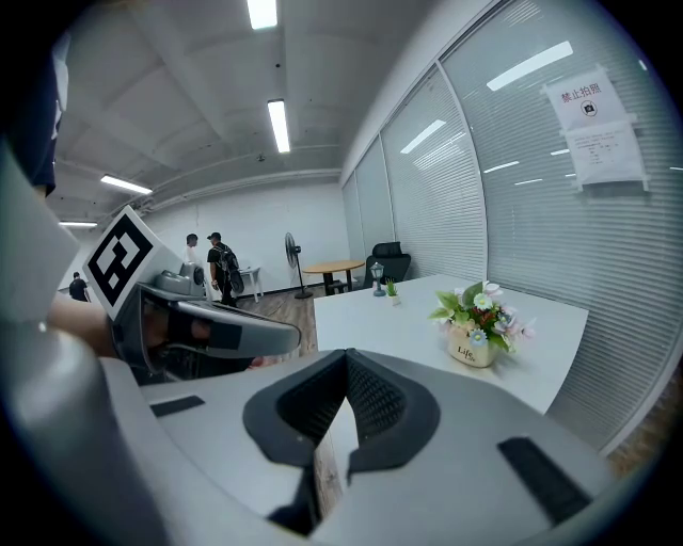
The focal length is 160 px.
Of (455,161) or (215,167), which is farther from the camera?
(215,167)

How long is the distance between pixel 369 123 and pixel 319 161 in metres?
1.928

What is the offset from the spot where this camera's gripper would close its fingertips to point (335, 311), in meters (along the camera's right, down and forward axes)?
(-0.043, 0.148, 0.663)

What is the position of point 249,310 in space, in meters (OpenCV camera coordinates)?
(-1.850, 0.770, 2.773)

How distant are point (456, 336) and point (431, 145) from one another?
138.0 cm

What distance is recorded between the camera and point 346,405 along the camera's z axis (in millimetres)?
276

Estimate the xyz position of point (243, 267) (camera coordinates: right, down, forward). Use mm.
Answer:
(-2435, -85, 3479)

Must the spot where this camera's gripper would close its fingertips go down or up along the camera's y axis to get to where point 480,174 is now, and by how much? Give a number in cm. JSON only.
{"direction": "up", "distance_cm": 62.3}

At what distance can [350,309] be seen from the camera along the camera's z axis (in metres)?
0.772

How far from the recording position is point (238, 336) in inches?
3.89

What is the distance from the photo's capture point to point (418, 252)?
143.3 centimetres

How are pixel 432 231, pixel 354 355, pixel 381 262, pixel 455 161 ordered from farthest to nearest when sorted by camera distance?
1. pixel 381 262
2. pixel 432 231
3. pixel 455 161
4. pixel 354 355

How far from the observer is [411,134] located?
115.8cm

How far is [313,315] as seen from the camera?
2.485 m

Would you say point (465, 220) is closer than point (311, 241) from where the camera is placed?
Yes

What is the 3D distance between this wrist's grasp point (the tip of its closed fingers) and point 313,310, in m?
2.656

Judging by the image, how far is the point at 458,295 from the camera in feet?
1.093

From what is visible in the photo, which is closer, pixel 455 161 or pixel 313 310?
pixel 455 161

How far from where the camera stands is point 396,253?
163.9cm

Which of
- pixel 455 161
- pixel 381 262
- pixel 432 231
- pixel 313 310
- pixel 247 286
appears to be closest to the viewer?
pixel 455 161

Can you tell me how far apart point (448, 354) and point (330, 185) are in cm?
409.5

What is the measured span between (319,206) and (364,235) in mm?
1625

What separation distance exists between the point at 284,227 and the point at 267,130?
85.28 inches

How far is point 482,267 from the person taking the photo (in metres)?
0.820

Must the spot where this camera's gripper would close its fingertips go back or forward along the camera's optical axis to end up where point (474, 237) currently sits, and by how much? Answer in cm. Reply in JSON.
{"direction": "forward", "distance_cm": 74.4}

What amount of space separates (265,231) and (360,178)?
245.1cm

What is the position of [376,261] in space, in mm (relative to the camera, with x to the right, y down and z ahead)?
(329, -97, 1731)
